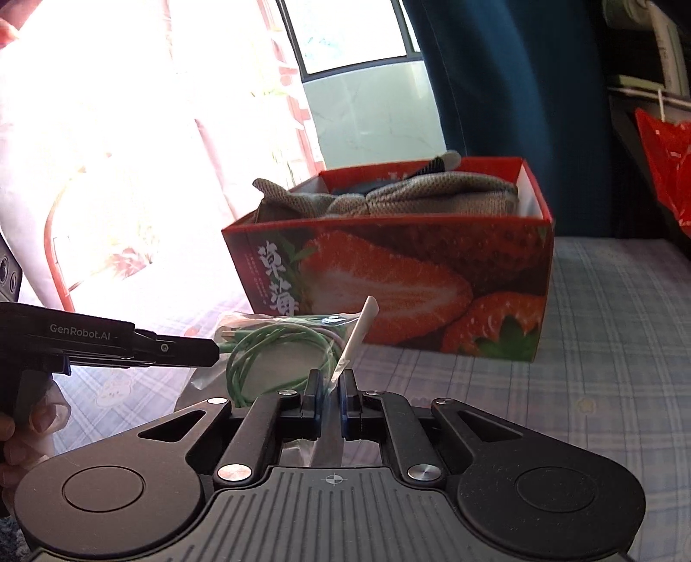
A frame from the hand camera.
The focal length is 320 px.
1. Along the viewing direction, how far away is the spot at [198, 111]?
61.4 cm.
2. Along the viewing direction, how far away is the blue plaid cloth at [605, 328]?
23.1 cm.
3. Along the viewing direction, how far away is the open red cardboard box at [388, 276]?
25.9 cm.
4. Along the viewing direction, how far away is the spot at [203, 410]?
8.0 cm.
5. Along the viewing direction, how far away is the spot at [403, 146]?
183.6 cm.
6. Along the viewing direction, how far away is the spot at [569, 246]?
37.4 cm.
